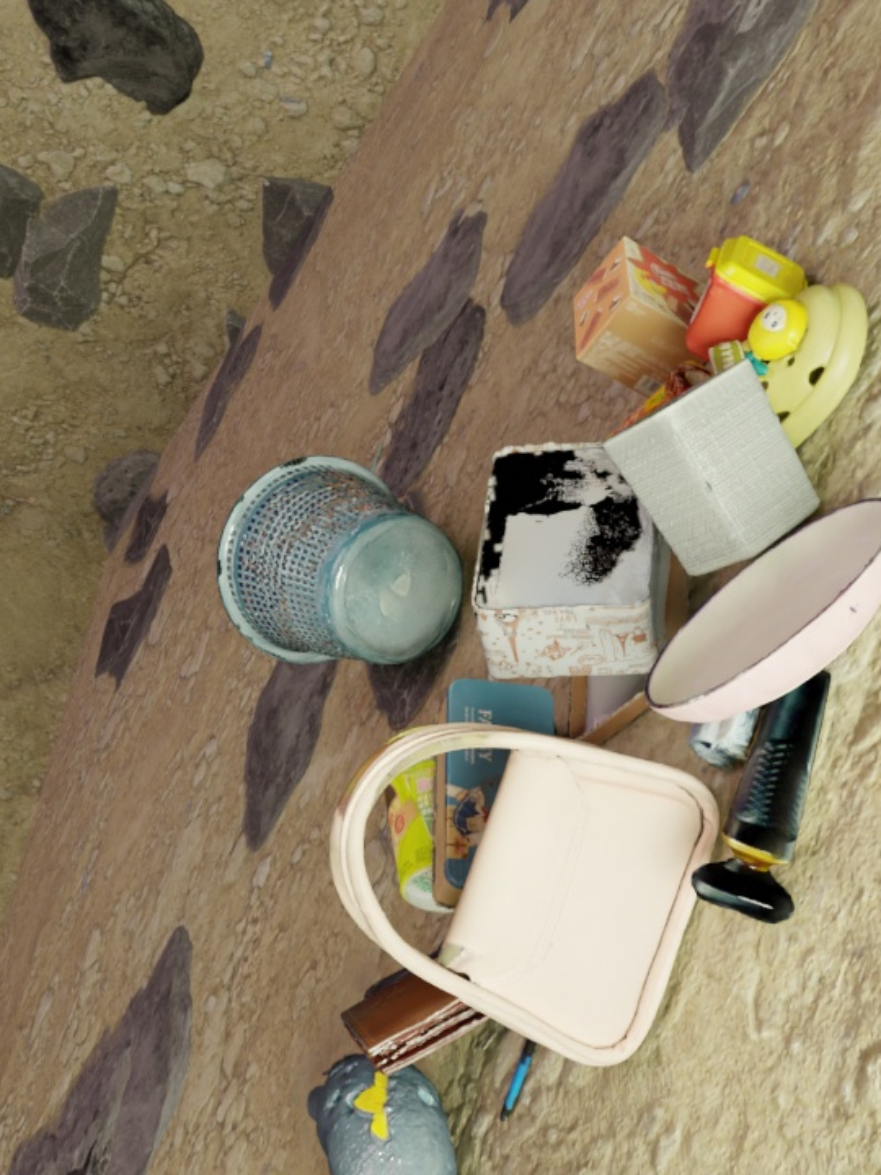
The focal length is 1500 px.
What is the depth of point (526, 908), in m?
0.881
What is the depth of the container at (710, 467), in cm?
101.5
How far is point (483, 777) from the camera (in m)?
1.105
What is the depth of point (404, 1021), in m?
1.099
